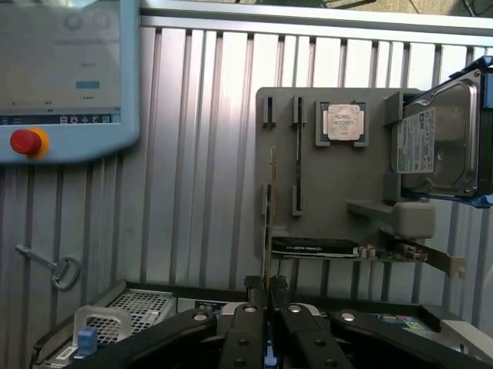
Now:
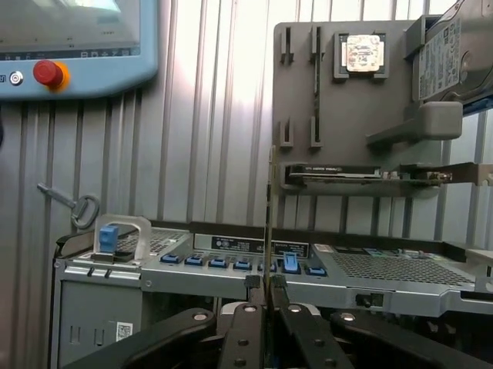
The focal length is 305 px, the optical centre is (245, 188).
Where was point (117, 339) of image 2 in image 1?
out of view
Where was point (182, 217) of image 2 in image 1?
[166, 276]
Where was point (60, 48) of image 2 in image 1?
[38, 113]
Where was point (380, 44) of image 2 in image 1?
[360, 113]
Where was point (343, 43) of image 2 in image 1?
[325, 111]
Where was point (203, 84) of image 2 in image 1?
[186, 147]
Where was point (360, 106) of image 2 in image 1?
[340, 172]
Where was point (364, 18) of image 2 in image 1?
[345, 84]
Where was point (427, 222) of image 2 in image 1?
[405, 284]
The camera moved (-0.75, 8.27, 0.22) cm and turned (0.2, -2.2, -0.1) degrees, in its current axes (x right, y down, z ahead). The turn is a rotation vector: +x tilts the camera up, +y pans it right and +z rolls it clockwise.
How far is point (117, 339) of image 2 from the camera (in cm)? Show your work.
Same point in image 1: out of view, so can't triangulate
Estimated depth ≈ 24.1 cm
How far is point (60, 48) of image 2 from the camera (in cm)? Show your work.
Same point in image 1: (38, 113)
Lens distortion: small
With the camera's turn undone = (38, 113) rotated by (-0.2, 2.2, 0.1) degrees = (55, 116)
Parallax in y = 116 - 48 = 68 px
Pixels from centre = 116 - 188 = -72 px
Depth = (focal length · move down - pixels from centre · move ahead) / parallax = (305 · 8.27 - (-72) · 0.22) / 68 = (2522.35 - (-15.84)) / 68 = 2538.19 / 68 = 37.3 cm
